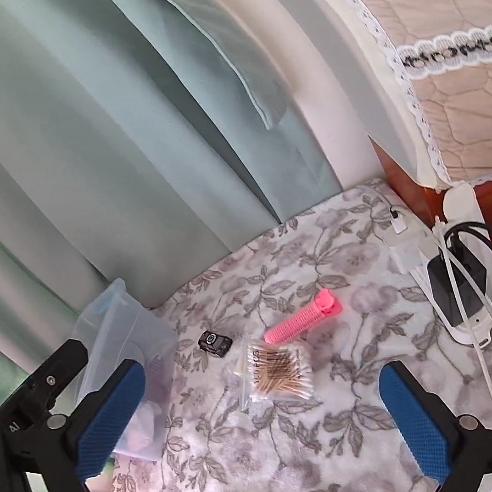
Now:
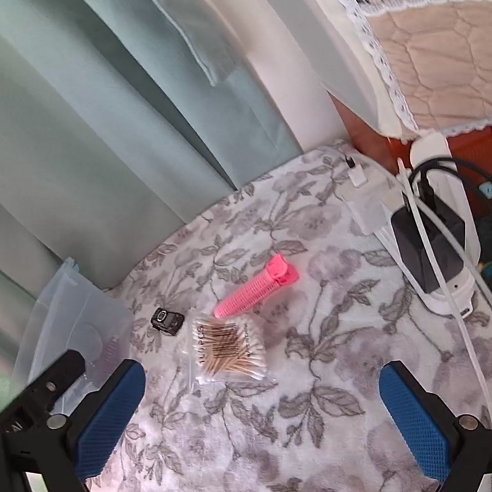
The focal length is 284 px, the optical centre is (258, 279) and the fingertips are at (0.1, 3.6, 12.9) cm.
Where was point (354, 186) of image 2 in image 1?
[396, 232]
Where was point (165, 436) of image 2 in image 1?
[211, 448]
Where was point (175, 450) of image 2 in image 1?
[220, 461]
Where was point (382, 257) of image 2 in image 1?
[416, 293]
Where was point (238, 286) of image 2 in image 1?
[286, 315]
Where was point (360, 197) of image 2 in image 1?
[400, 242]
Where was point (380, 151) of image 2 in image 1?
[414, 193]
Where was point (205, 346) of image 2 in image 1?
[260, 368]
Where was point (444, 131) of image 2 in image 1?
[472, 181]
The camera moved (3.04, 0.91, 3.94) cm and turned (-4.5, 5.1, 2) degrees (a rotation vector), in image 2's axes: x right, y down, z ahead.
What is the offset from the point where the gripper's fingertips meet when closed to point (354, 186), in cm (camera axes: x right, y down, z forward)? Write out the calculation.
Match in image 1: (396, 232)
Lens distortion: too large to triangulate
Depth ≈ 23.2 cm
Right of the camera ≈ 8.5 cm
Down from the camera ≈ -8.3 cm
From the fingertips = (right, down, depth) − fingertips = (8.5, -8.3, 23.2) − (0.1, 3.6, 12.9) = (8.4, -11.9, 10.3) cm
Would the fingertips close on that exact spot? no
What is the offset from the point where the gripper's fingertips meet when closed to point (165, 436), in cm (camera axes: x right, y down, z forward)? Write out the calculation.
Match in image 1: (211, 448)
Lens distortion: too large to triangulate
Depth ≈ 30.0 cm
Right of the camera ≈ -11.6 cm
Down from the camera ≈ 19.6 cm
From the fingertips = (right, down, depth) − fingertips = (-11.6, 19.6, 30.0) − (0.1, 3.6, 12.9) = (-11.7, 16.0, 17.1) cm
Would the fingertips close on that exact spot? no
